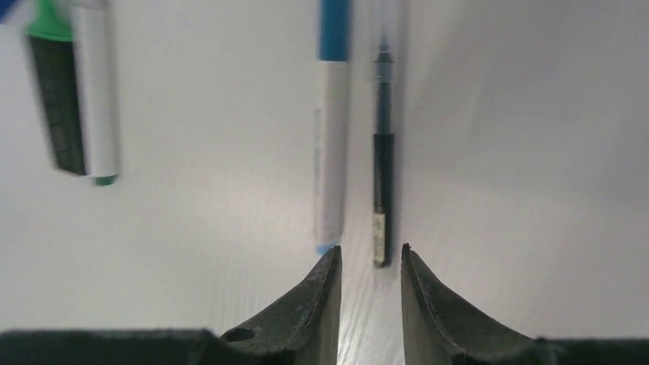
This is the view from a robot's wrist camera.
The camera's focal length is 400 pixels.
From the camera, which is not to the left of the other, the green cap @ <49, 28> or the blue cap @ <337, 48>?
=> The blue cap
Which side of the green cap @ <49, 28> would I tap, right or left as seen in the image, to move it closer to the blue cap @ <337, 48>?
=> Left
